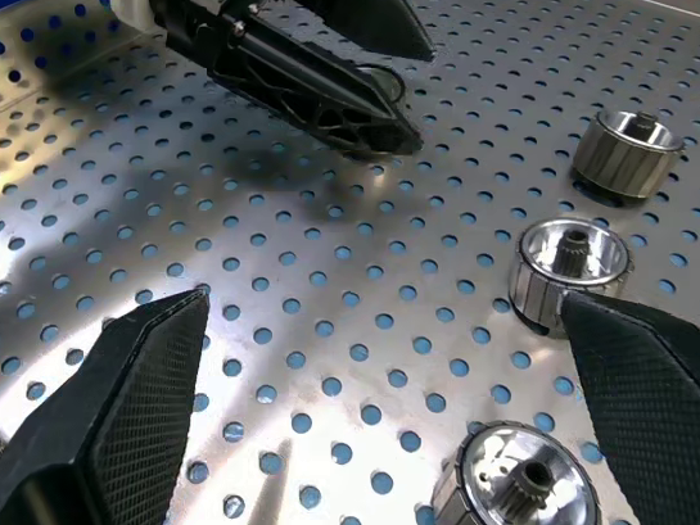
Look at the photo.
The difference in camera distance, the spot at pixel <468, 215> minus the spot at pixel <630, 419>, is 131 mm.
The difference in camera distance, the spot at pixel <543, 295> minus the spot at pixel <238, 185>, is -45 mm.
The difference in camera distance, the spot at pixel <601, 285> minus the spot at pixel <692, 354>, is 99 mm.
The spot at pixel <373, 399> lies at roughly 164 mm from the camera.
